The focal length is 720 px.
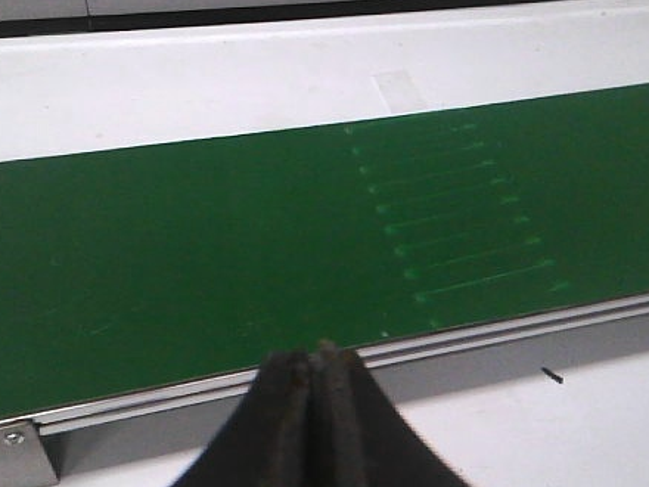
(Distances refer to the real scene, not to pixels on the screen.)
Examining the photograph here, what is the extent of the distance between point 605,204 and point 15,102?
1.291 ft

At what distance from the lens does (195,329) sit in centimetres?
33.3

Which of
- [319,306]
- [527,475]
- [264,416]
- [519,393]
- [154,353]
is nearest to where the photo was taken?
[264,416]

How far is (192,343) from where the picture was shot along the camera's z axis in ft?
1.077

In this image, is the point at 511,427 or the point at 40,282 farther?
the point at 511,427

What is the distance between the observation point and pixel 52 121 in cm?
49.8

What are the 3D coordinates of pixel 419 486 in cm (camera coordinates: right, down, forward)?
(1.0, 2.6, 7.8)

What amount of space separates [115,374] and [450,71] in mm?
379

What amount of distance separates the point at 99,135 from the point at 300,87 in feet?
0.500

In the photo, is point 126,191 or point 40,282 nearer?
point 40,282

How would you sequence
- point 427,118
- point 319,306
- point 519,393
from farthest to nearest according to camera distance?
point 427,118 → point 519,393 → point 319,306

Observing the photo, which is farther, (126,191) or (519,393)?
(519,393)

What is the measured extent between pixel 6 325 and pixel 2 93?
248 millimetres

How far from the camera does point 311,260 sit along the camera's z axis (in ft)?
1.194

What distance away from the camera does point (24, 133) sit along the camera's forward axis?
0.488m

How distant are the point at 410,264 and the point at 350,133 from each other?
9.8 cm

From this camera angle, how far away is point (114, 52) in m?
0.549

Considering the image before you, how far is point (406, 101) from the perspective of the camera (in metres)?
0.551

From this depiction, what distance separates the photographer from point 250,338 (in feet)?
1.091

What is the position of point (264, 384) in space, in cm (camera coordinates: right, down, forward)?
(-0.9, 2.0, 10.4)

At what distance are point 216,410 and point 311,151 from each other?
153mm

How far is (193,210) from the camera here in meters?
0.377

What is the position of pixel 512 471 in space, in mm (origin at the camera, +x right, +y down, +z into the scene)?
(97, 118, 380)
